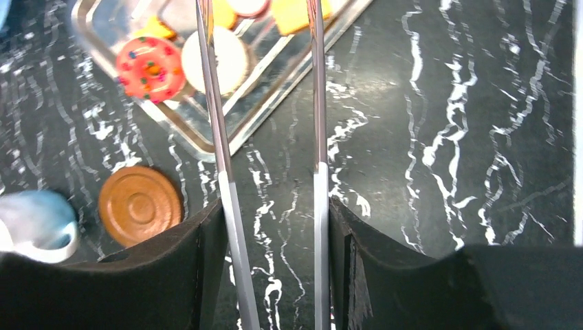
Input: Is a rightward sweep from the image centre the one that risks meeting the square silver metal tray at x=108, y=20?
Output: no
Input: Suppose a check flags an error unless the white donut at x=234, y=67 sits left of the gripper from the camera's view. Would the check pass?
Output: yes
